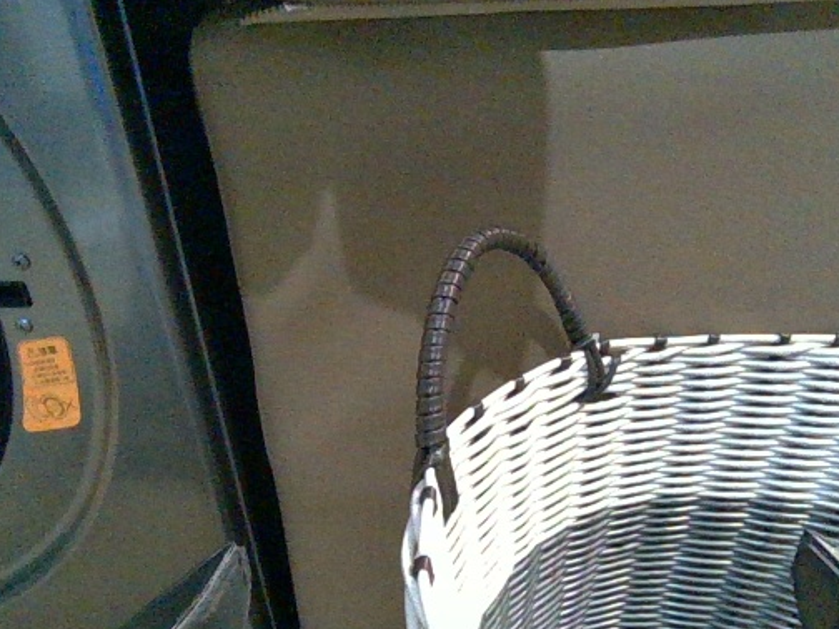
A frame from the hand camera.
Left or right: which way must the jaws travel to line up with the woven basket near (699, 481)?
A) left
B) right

B

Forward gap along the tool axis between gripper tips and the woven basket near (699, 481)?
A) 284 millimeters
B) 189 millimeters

A

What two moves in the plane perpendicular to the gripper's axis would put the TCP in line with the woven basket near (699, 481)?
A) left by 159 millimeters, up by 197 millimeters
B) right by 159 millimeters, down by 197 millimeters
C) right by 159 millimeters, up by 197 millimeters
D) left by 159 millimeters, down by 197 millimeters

B

